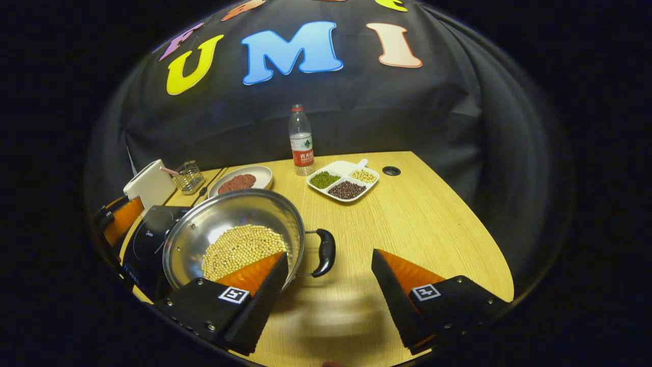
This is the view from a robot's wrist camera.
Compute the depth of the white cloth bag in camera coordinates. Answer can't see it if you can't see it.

can't see it

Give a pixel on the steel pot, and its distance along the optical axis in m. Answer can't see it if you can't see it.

(229, 214), 0.294 m

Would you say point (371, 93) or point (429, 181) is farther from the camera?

point (371, 93)

